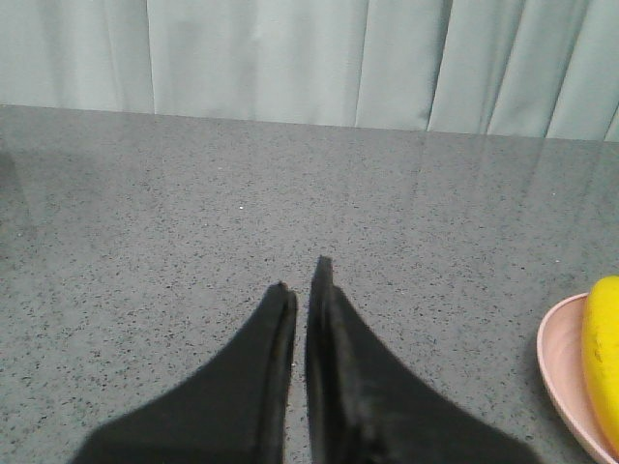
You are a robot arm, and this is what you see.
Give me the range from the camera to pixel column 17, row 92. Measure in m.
0.757 m
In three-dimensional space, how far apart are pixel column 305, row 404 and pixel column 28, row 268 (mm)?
273 mm
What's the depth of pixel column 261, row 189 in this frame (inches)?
22.1 in
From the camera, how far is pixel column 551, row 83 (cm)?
73.6 cm
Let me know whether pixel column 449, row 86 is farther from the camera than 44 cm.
Yes
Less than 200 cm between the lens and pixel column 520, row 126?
Yes
